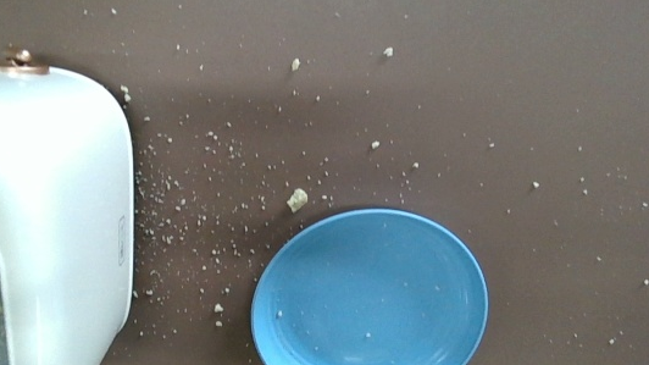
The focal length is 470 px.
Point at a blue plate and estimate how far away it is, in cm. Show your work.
Position in the image: (371, 298)
Edges: (254, 338), (483, 281)
Apparent size = sqrt((483 - 254)**2 + (338 - 281)**2) = 236 px
True size ~ 19.6 cm
Depth = focal length * true size / apparent size = 470 * 19.6 / 236 = 39.0 cm
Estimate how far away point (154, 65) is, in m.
0.349
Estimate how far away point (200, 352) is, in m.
0.438
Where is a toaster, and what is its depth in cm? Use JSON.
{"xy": [5, 170], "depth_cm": 21.4}
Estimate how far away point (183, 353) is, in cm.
43.8
